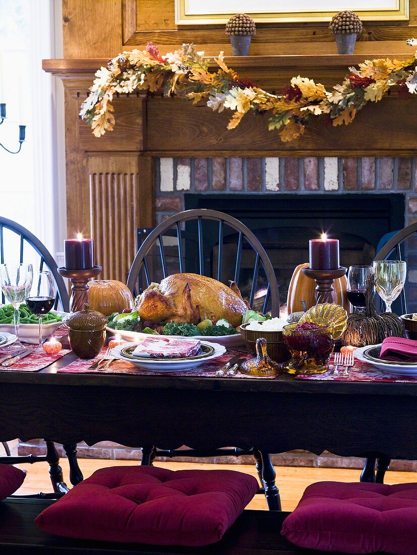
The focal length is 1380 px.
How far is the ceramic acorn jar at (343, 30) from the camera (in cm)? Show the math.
Edges: (345, 10), (345, 55)
True size ≈ 16.9 cm
Size in pixels = 55 - 10 = 45 px
Distance from the camera = focal length × true size / size in pixels = 1380 × 16.9 / 45 = 518.3 cm
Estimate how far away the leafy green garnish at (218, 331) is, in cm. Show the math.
Edges: (199, 330), (236, 331)
True size ≈ 9.7 cm
Size in pixels = √((236 - 199)² + (331 - 330)²) = 37 px
Distance from the camera = focal length × true size / size in pixels = 1380 × 9.7 / 37 = 361.8 cm
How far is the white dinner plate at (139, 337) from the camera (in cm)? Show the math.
Edges: (114, 336), (244, 342)
True size ≈ 34.0 cm
Size in pixels = √((244 - 114)² + (342 - 336)²) = 130 px
Distance from the camera = focal length × true size / size in pixels = 1380 × 34.0 / 130 = 360.9 cm
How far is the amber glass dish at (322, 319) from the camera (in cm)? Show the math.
Edges: (304, 312), (344, 331)
True size ≈ 11.1 cm
Size in pixels = √((344 - 304)² + (331 - 312)²) = 44 px
Distance from the camera = focal length × true size / size in pixels = 1380 × 11.1 / 44 = 348.1 cm
